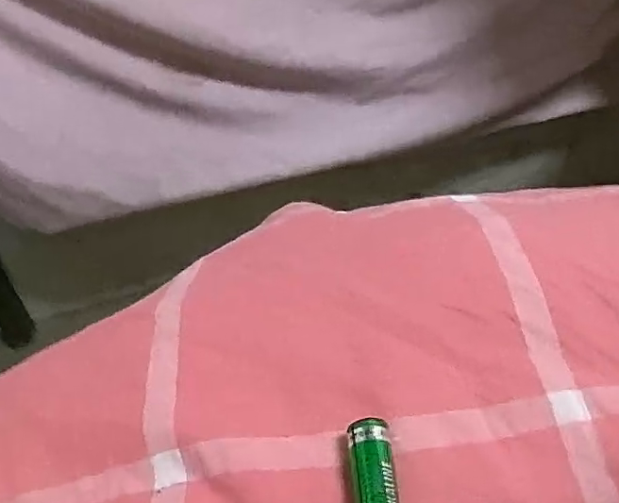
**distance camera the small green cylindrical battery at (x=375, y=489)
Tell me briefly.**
The distance from the camera to the small green cylindrical battery at (x=375, y=489) is 11.5 cm.

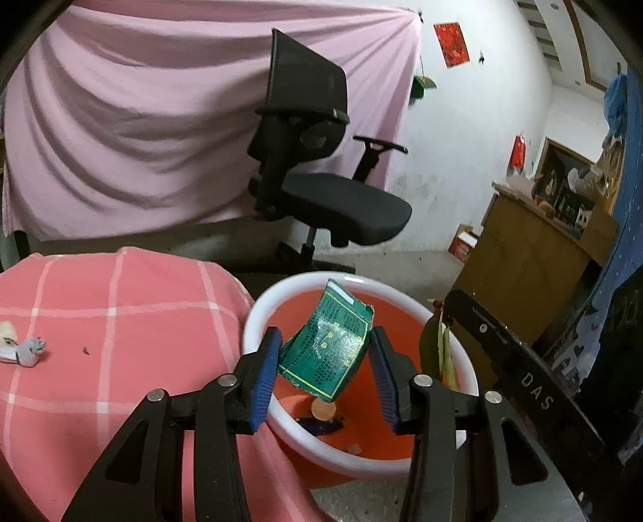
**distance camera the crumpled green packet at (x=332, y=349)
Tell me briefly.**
The distance from the camera to the crumpled green packet at (x=332, y=349) is 10.4 cm.

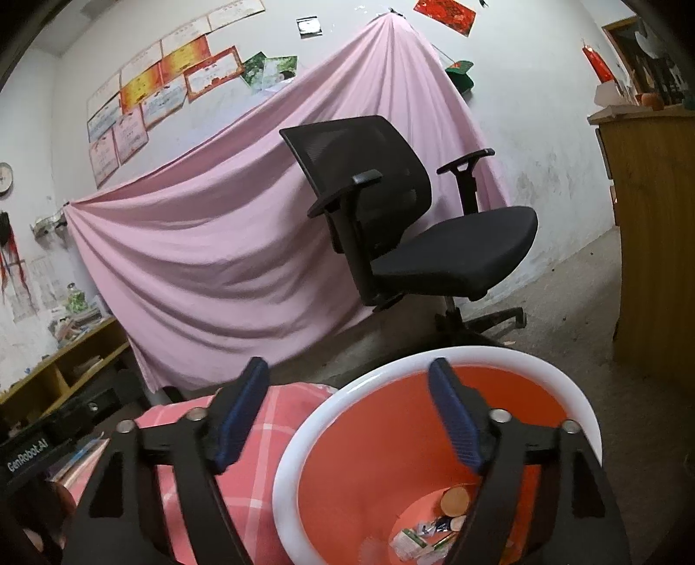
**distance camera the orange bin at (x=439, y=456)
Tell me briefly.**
The distance from the camera to the orange bin at (x=439, y=456) is 30.5 cm.

